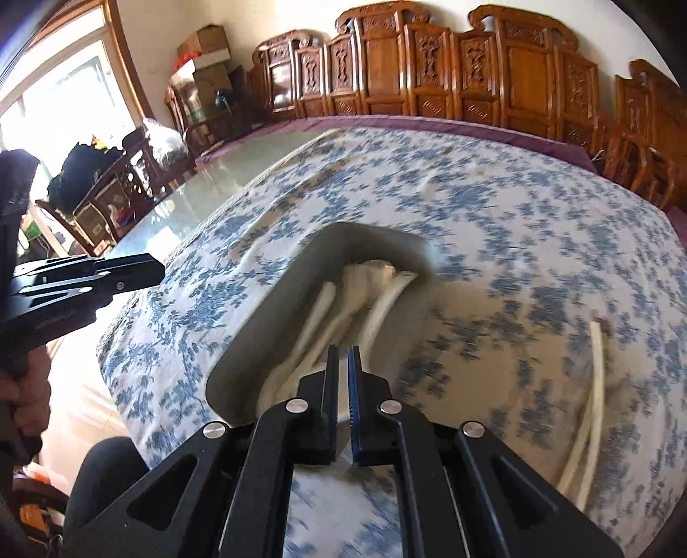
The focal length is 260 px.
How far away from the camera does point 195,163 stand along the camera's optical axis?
1.363 metres

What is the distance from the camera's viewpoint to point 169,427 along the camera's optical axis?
7.90 inches

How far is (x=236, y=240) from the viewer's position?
0.368m

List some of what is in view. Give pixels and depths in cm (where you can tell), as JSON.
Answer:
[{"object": "tray", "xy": [258, 326], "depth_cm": 21.0}, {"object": "white utensils", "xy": [365, 283], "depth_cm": 24.9}, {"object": "pale curved strip", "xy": [595, 386]}]

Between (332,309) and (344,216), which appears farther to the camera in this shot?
(344,216)

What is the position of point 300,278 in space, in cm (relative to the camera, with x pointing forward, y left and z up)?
(24.4, 3.8, 1.0)

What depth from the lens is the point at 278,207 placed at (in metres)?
0.408

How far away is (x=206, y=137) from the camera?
4.466 ft

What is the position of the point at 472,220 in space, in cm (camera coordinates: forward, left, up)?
(30.3, -16.7, 8.9)

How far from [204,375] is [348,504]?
184mm

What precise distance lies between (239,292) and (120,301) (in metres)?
0.291

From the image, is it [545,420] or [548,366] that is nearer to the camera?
[545,420]

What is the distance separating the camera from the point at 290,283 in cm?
23.4

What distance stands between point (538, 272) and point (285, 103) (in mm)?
1746

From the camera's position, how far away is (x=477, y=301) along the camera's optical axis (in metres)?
0.231

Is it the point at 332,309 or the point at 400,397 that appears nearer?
the point at 400,397

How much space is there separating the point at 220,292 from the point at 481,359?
0.988 ft

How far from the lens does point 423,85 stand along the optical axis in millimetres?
918
